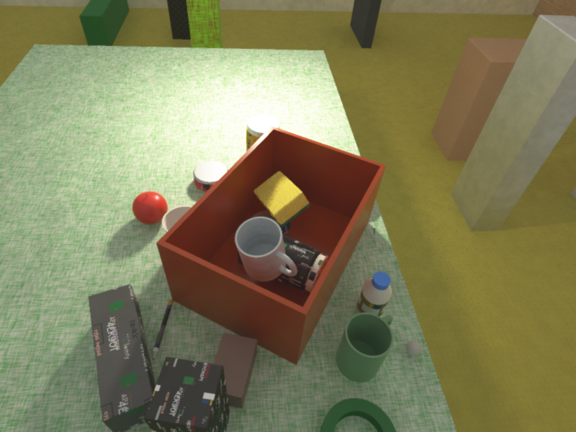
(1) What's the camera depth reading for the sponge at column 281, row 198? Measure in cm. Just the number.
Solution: 78.0
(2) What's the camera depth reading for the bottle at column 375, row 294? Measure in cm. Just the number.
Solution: 67.6
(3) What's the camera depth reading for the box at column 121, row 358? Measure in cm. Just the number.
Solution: 59.0
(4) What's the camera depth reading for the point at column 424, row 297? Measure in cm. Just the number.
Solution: 159.8
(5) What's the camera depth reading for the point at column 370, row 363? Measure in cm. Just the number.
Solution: 59.8
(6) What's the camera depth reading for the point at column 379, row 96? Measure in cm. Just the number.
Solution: 269.6
